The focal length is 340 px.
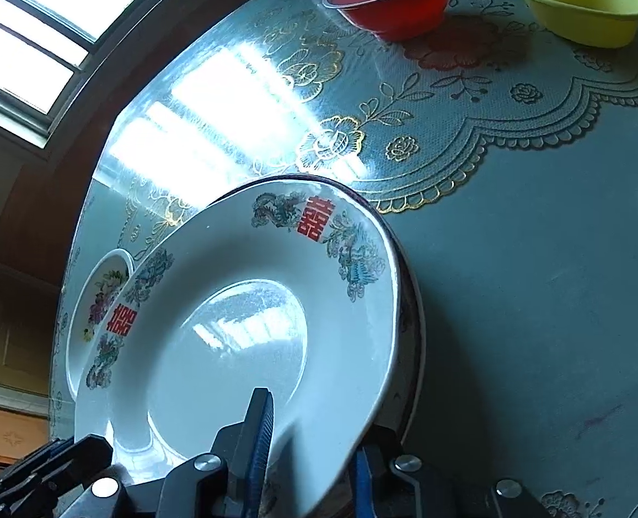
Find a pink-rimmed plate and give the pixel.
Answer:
(414, 343)

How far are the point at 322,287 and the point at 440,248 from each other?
0.063 m

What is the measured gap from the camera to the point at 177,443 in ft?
0.451

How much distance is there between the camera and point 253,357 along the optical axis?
147mm

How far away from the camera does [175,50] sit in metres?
1.140

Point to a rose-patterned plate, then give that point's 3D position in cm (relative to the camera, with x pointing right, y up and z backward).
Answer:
(102, 298), at (-22.3, -3.5, -30.0)

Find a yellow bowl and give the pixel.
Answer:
[577,1]

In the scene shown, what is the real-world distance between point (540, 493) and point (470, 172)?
0.157m

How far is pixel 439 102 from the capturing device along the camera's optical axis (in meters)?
0.197

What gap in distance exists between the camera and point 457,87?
194mm

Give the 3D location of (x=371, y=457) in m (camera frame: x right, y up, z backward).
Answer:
(0.013, -0.048, -0.072)

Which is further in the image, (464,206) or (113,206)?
(113,206)

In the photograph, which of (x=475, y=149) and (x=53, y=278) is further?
(x=53, y=278)

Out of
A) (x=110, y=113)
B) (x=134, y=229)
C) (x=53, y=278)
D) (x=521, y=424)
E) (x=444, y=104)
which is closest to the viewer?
(x=521, y=424)

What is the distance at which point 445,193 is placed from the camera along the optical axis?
0.553ft

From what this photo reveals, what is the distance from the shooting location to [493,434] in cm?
11.2

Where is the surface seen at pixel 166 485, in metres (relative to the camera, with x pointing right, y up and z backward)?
(-0.034, -0.049, -0.057)

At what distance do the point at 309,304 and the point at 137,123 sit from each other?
619 mm

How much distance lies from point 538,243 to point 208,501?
0.160m

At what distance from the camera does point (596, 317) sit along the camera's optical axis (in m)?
0.107
